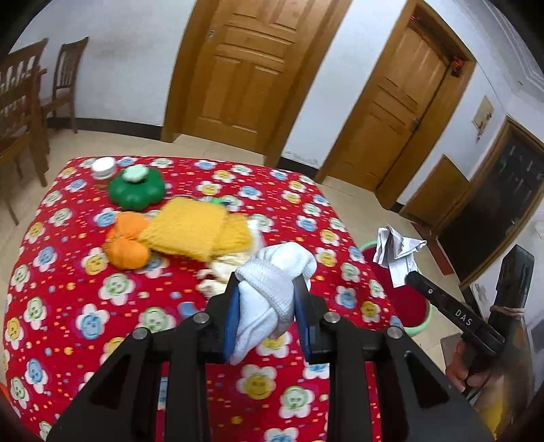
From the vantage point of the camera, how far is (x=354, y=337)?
6.2 cm

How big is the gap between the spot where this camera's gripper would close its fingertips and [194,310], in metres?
0.110

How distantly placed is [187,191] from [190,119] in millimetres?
1556

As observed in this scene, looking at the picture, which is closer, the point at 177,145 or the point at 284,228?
the point at 284,228

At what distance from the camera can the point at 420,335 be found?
0.936 m

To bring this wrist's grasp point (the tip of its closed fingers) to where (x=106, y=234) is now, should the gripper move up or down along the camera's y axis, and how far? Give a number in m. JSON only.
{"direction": "up", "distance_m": 0.023}

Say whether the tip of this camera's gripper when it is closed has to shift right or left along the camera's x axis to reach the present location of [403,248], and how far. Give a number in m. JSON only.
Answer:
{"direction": "right", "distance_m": 0.144}

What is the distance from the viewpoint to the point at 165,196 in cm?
28.9

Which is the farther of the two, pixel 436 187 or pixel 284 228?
pixel 436 187

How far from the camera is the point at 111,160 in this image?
24.4cm

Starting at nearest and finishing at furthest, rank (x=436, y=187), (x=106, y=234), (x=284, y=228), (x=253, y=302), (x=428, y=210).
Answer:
1. (x=253, y=302)
2. (x=106, y=234)
3. (x=284, y=228)
4. (x=436, y=187)
5. (x=428, y=210)

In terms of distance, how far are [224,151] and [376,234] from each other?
4.672ft

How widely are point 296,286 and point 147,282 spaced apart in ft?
0.570

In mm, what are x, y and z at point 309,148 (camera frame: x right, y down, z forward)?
(314, -607, 1553)

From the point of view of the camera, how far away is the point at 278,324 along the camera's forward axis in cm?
10.2

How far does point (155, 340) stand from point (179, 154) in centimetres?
156.1

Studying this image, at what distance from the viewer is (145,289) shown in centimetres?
18.7

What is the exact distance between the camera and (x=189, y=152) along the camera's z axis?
56.71 inches

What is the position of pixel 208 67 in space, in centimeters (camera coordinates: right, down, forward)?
(-47.0, -120.9, 122.3)

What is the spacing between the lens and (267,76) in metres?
1.308

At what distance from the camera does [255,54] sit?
1.179 meters

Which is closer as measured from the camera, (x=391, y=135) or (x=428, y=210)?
(x=391, y=135)

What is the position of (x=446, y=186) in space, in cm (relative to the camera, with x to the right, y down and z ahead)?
(204.2, -44.9, 173.9)

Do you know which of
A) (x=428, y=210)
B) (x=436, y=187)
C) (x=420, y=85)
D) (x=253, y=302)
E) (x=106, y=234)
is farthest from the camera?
(x=428, y=210)

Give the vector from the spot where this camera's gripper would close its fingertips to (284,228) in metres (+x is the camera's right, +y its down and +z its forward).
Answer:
(0.023, -0.029, 0.202)

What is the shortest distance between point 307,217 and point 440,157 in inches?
84.73

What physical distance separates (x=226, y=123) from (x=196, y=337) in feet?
5.850
